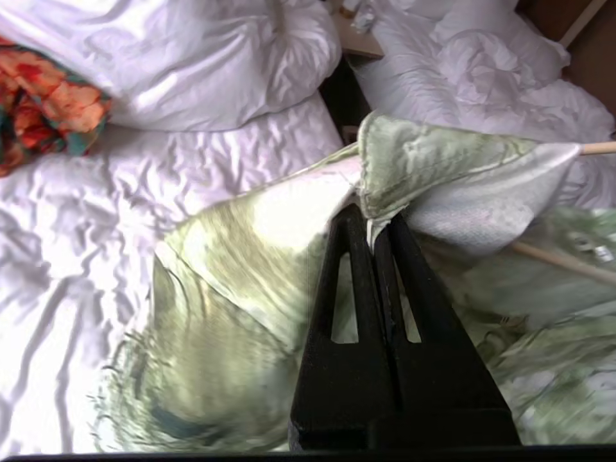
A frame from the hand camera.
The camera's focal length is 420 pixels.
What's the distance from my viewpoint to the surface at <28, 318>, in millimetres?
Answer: 610
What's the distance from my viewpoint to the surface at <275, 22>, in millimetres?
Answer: 1001
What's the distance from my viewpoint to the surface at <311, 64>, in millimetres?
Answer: 1095
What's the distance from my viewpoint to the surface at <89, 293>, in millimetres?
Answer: 664
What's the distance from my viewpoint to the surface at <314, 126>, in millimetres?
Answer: 1121
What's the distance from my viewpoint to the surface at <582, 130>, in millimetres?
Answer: 1331
